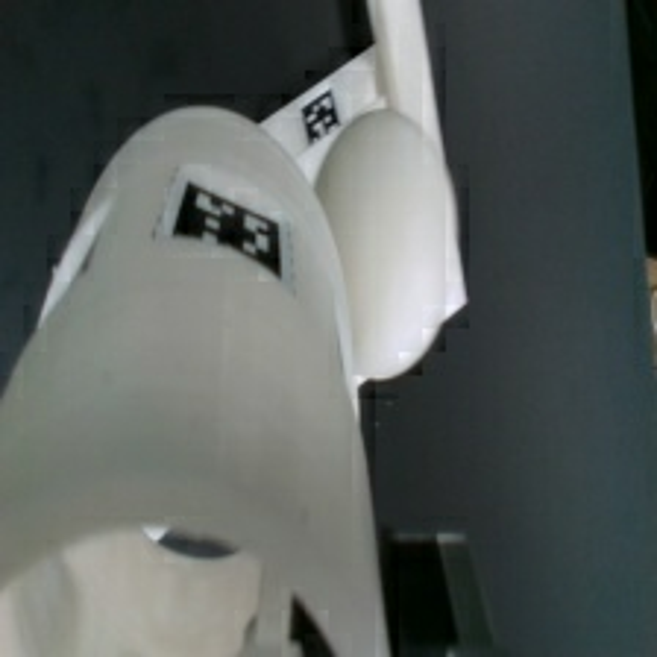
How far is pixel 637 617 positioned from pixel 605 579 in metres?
0.04

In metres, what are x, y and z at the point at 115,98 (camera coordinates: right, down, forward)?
(-0.128, -0.074, 0.273)

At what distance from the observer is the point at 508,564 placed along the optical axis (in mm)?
357

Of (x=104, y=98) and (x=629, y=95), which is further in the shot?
(x=629, y=95)

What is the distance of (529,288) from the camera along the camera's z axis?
0.33m

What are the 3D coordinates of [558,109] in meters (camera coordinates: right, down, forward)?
(0.153, -0.082, 0.317)

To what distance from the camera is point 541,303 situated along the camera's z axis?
333mm

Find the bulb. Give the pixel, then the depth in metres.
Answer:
(400,250), 0.164 metres

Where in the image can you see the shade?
(206, 382)

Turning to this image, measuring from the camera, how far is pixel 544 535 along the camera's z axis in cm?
36.0

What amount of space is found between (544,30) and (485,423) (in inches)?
6.14

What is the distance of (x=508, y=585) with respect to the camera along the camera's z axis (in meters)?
0.36

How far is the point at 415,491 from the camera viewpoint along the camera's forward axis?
33.7cm

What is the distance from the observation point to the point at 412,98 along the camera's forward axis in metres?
0.27

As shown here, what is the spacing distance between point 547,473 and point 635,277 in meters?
0.10

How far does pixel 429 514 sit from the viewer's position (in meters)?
0.34

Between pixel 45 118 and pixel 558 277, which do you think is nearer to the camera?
pixel 45 118

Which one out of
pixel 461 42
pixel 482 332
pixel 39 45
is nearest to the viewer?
pixel 39 45

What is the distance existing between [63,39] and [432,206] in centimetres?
22.5
